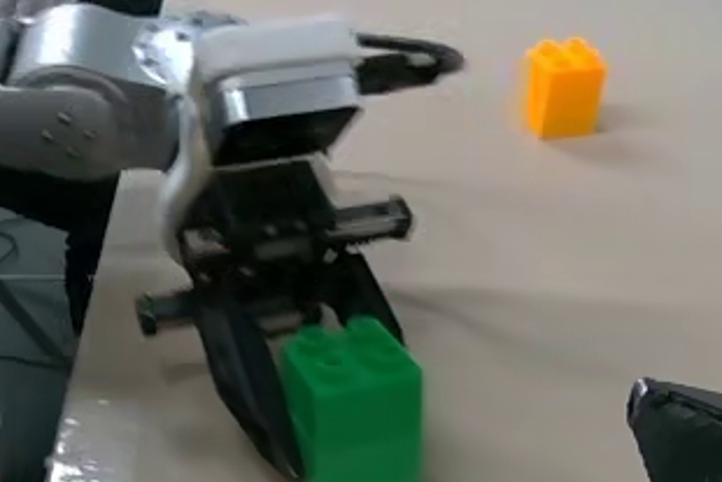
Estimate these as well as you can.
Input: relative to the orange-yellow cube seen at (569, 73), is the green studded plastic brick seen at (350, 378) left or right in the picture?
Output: left
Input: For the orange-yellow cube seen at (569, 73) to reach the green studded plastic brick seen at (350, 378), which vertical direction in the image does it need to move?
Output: down
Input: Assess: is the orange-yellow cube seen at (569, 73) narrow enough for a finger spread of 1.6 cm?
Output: no
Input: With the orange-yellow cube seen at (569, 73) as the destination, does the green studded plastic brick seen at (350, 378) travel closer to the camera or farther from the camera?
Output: farther
